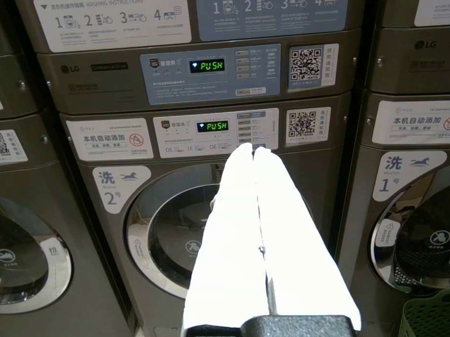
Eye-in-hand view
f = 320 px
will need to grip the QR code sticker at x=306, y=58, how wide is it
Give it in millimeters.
64 mm

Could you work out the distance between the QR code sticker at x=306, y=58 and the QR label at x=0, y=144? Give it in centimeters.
72.5 cm

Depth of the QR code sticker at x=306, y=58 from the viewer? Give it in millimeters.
657 mm

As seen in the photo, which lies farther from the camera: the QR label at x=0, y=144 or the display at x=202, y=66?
The QR label

